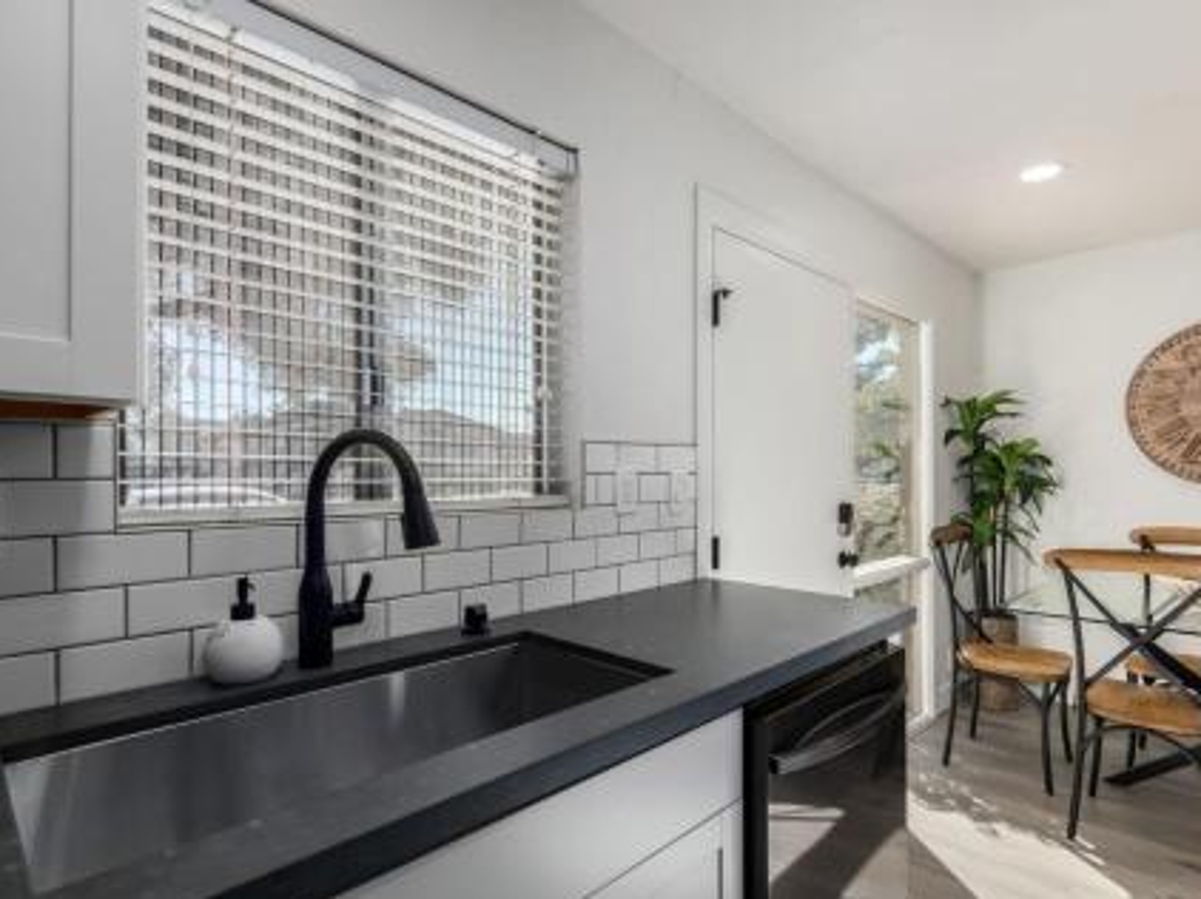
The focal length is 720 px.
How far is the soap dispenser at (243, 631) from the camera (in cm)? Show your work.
Opposite edges: (244, 575), (244, 684)
Physical size ~ 16.1 cm
Size in the image = 684 - 575 = 109 px
Depth = focal length * physical size / size in the image = 720 * 16.1 / 109 = 106.3 cm
